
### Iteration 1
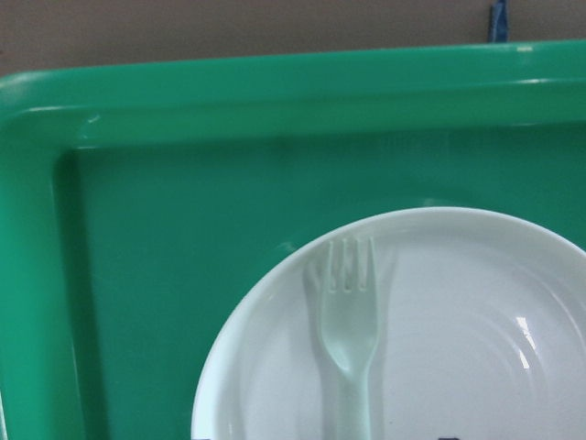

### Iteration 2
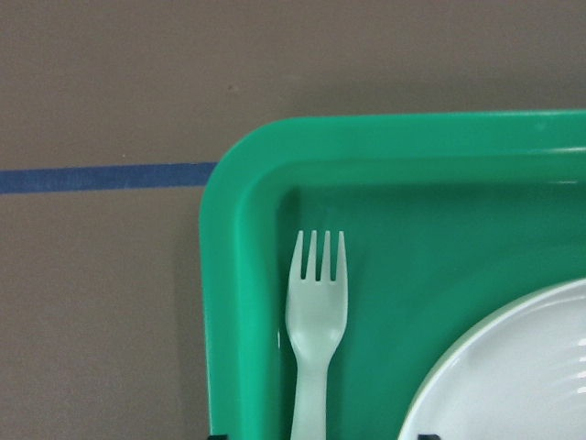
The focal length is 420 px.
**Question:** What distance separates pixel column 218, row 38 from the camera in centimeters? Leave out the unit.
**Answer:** 18.8

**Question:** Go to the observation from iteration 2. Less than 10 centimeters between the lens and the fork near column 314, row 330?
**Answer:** no

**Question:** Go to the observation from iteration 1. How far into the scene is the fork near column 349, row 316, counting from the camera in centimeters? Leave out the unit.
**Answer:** 17.8

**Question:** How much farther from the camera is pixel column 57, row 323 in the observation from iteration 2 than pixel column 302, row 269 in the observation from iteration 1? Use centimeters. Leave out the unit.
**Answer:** 3.1

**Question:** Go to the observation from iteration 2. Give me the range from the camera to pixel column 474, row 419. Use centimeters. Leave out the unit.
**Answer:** 19.5

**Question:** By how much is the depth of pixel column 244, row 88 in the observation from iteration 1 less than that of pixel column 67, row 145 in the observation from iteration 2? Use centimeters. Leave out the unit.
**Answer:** 5.5

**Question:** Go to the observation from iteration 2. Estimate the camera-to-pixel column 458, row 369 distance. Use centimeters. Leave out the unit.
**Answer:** 19.0

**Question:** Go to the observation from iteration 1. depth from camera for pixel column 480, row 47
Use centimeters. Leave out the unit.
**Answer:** 13.8

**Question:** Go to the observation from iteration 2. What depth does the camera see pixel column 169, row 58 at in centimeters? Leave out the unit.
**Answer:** 19.0

